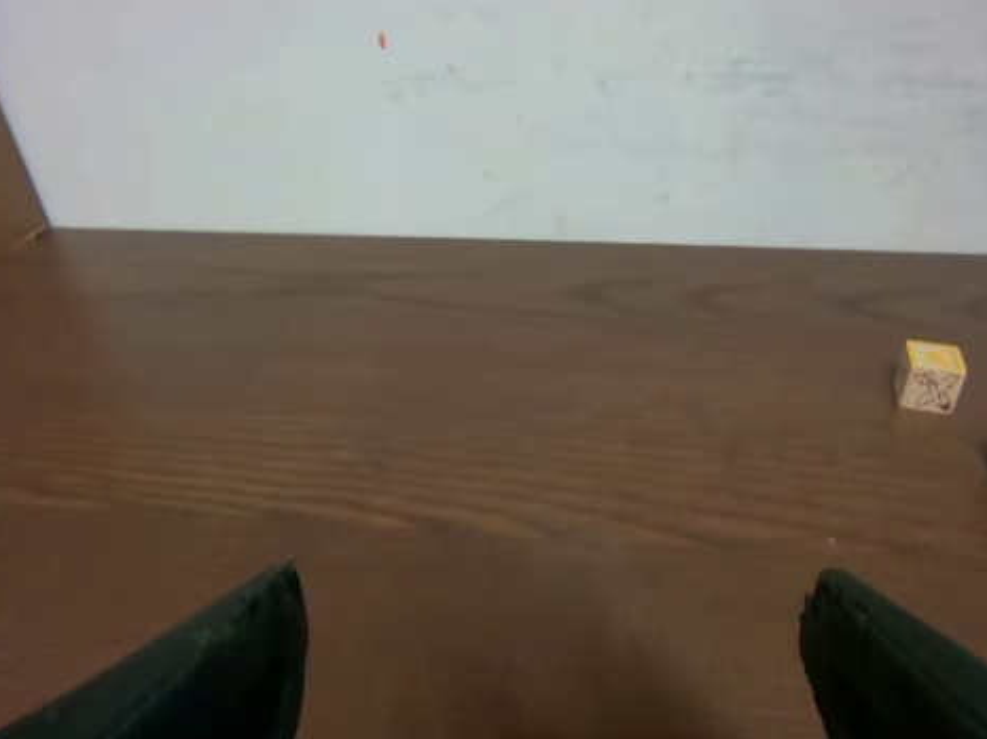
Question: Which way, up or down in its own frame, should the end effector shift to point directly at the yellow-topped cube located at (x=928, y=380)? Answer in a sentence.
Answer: In the gripper's frame, the vertical direction toward the yellow-topped cube located at (x=928, y=380) is down.

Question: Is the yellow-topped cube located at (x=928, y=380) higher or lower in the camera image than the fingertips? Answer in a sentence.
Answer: In the camera image, the yellow-topped cube located at (x=928, y=380) appears higher than the fingertips.

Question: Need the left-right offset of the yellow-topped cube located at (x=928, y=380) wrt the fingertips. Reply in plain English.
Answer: 21.2 cm to the right to line up with the yellow-topped cube located at (x=928, y=380).

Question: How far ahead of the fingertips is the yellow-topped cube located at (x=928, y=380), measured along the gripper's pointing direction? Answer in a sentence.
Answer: It's 27.4 cm.

